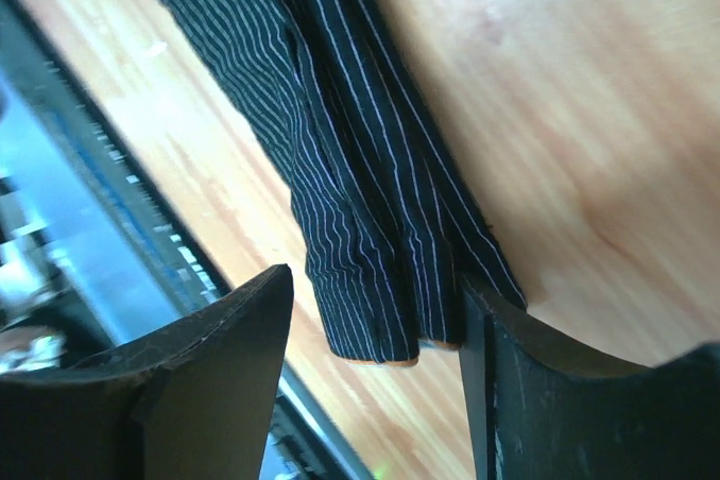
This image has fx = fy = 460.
The left/right gap between the gripper fingers and the striped cloth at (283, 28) measures 2.8 centimetres left.
In the pointing direction, the distance still to close between the jaws and the striped cloth is 5.6 centimetres.
